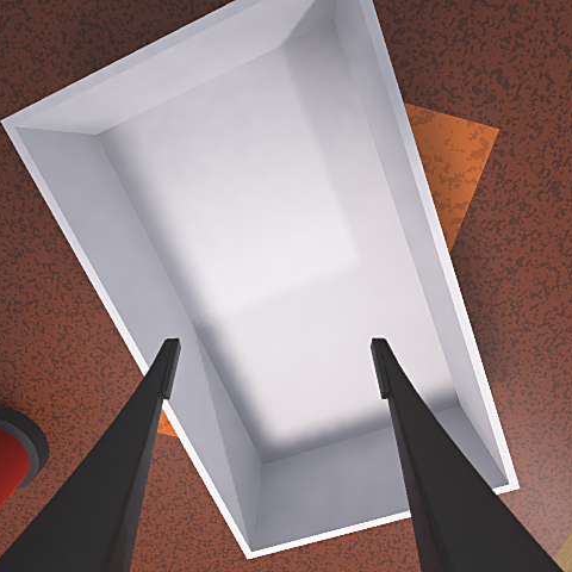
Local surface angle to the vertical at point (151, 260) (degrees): 1 deg
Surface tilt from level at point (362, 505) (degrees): 90 deg
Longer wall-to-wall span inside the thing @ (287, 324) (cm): 33.7 cm
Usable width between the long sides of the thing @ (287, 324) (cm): 19.9 cm
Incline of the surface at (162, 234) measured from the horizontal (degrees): 0 deg
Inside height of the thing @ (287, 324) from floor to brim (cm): 9.6 cm
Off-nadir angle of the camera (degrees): 18 deg
